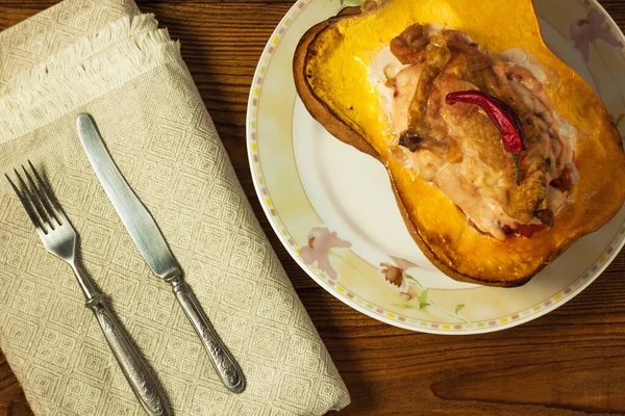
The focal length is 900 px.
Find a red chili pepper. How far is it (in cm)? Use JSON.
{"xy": [499, 120], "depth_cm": 51.8}
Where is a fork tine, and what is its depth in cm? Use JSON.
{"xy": [41, 196], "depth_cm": 61.9}
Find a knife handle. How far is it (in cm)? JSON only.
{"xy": [209, 337], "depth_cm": 60.6}
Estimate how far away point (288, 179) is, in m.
0.62
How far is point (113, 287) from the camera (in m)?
0.62
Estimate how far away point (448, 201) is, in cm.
55.4
